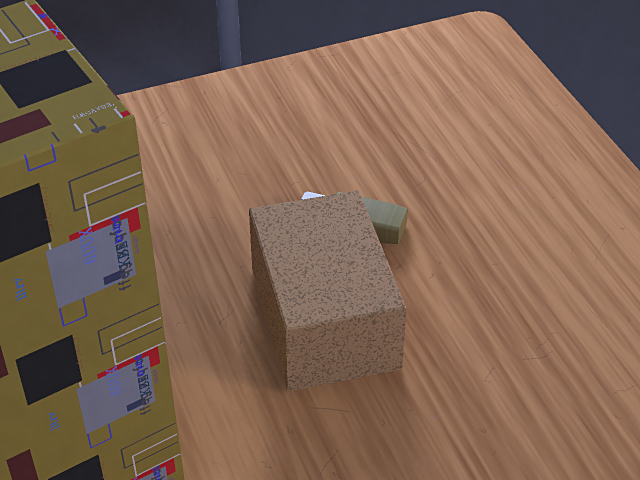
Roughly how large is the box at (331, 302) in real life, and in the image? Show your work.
Real size: about 8.3 cm
Opposite edges: (311, 198), (347, 379)
Size in the image = sqrt((347 - 311)^2 + (379 - 198)^2) = 185 px
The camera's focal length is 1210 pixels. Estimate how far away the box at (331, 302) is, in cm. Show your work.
Distance from the camera = focal length * real size / size in the image = 1210 * 8.3 / 185 = 54.3 cm
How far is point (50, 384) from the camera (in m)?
0.388
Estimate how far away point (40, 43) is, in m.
0.364
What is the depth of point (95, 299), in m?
0.376
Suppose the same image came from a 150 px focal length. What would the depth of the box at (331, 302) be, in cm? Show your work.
Distance from the camera = focal length * real size / size in the image = 150 * 8.3 / 185 = 6.7 cm
